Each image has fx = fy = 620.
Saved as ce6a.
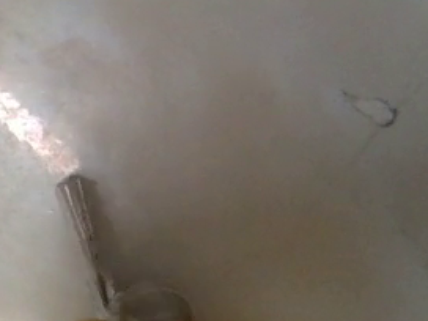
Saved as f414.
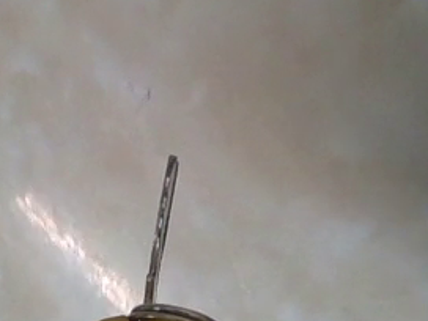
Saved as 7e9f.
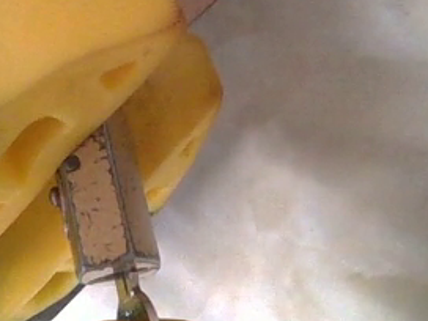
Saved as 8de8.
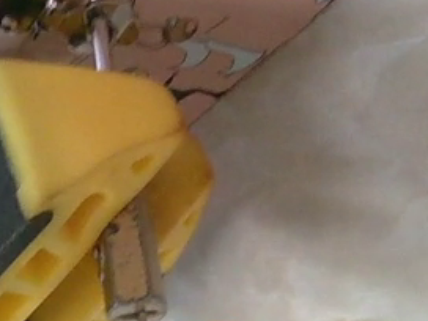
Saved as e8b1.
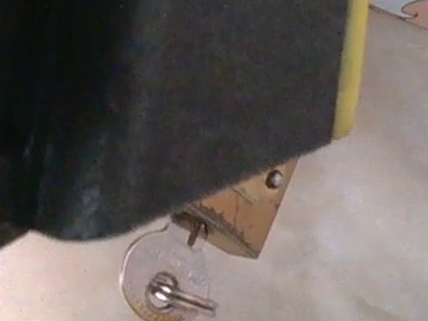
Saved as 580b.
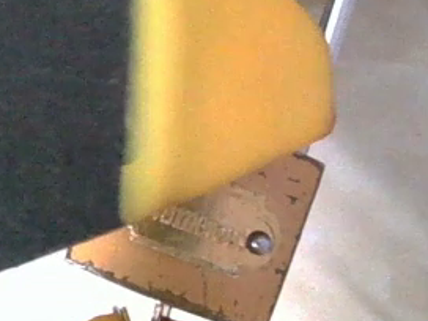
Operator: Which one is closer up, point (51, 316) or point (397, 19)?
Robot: Between point (51, 316) and point (397, 19), the one that comes first in depth is point (397, 19).
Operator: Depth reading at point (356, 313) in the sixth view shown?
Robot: The distance between the lens and point (356, 313) in the sixth view shown is 13.3 cm.
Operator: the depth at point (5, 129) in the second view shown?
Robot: Point (5, 129) in the second view shown appears at a camera distance of 19.5 cm.
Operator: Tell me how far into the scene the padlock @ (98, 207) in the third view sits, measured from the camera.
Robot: The depth of the padlock @ (98, 207) in the third view is 8.8 cm.
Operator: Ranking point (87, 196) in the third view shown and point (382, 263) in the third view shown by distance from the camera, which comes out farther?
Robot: Between point (87, 196) in the third view shown and point (382, 263) in the third view shown, the one lying at greater depth is point (382, 263) in the third view shown.
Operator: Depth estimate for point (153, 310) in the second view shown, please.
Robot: The image puts point (153, 310) in the second view shown at a depth of 9.4 cm.
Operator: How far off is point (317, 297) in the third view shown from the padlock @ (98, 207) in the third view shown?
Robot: The distance of the padlock @ (98, 207) in the third view shown from point (317, 297) in the third view shown is about 5.3 cm.
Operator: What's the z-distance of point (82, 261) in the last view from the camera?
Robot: The image puts point (82, 261) in the last view at a depth of 8.2 cm.
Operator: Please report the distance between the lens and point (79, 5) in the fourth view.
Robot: Point (79, 5) in the fourth view appears at a camera distance of 14.8 cm.
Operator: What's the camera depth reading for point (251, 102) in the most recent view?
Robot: From where the picture was taken, point (251, 102) in the most recent view is about 7.0 cm away.
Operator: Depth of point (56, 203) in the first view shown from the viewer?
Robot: Along the camera's viewing axis, point (56, 203) in the first view shown is 9.2 cm out.
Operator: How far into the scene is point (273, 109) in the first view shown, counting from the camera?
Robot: Seen from the camera, point (273, 109) in the first view shown lies at a depth of 8.4 cm.
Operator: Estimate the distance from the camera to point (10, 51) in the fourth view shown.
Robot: The distance from the camera to point (10, 51) in the fourth view shown is 15.8 cm.
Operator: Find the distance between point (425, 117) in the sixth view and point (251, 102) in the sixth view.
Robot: The vector from point (425, 117) in the sixth view to point (251, 102) in the sixth view has a length of 7.5 cm.
